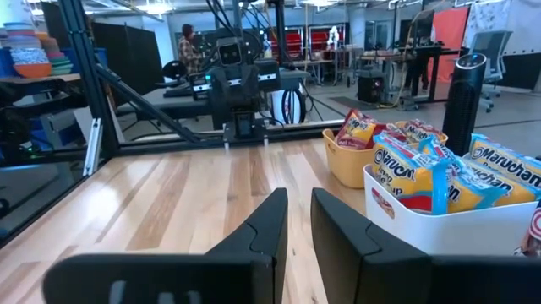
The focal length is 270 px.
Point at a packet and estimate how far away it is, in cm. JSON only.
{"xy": [517, 165], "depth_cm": 26.6}
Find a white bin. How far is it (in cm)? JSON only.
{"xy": [478, 232], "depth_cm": 26.5}
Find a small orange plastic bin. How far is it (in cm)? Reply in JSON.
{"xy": [348, 160], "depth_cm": 47.2}
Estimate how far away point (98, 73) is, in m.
0.654
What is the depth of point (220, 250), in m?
0.061
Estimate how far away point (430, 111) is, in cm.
399.8
